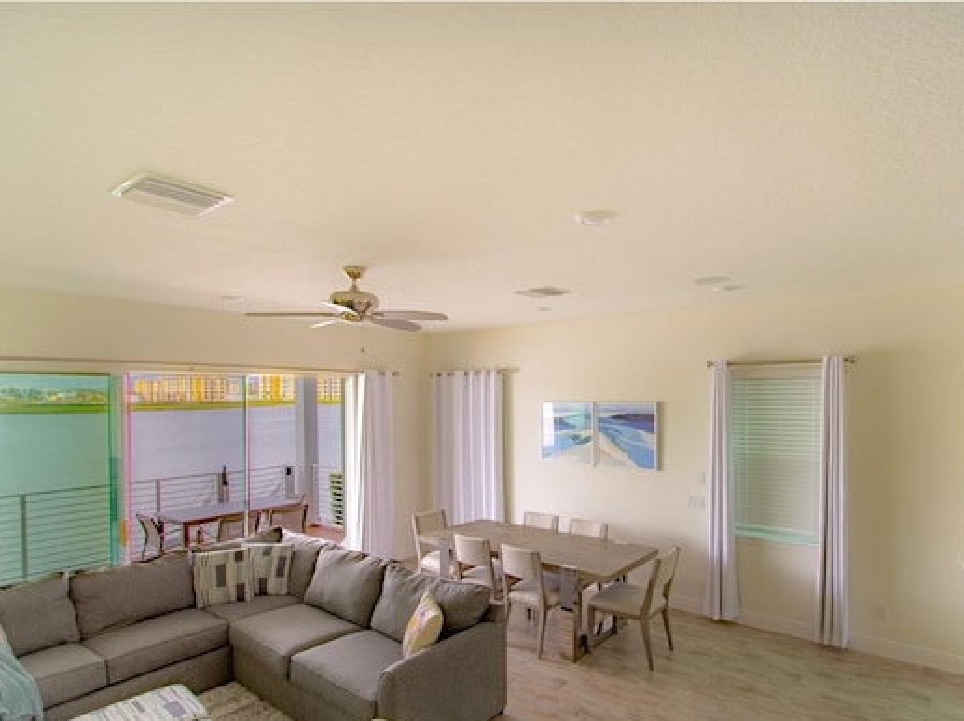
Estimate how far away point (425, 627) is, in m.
3.031
